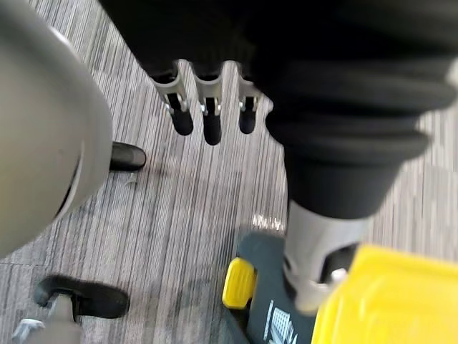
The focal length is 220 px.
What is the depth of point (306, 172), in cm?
8.4
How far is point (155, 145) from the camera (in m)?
0.558
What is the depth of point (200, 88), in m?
0.139
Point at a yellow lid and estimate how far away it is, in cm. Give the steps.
Pixel: (240, 277)
Endpoints: (234, 308), (244, 260)
Apparent size = √((244 - 234)² + (308 - 260)²) = 49 px
Actual size ≈ 11.1 cm
Depth = focal length · actual size / apparent size = 220 · 11.1 / 49 = 49.8 cm
